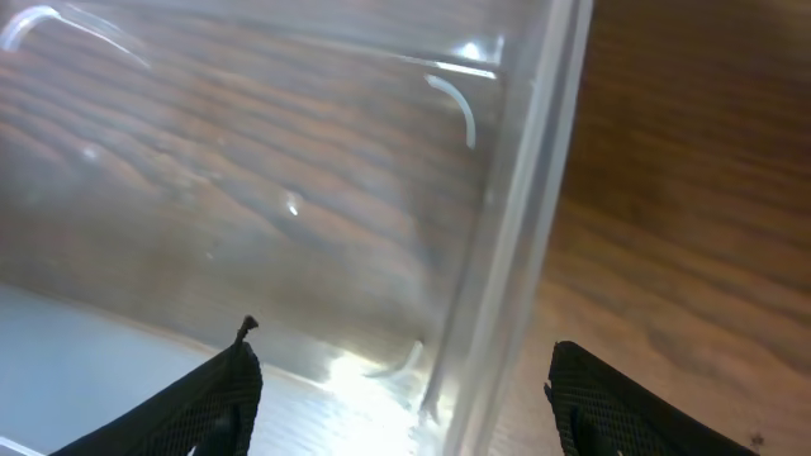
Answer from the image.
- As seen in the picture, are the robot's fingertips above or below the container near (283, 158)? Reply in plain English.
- The robot's fingertips appear below the container near (283, 158) in the picture.
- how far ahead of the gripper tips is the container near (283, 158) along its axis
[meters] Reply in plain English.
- The axial distance from the jaws to the container near (283, 158) is 0.124 meters.
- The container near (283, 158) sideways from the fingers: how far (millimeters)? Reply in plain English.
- The sideways correction needed to align the end effector with the container near (283, 158) is 59 millimeters left.
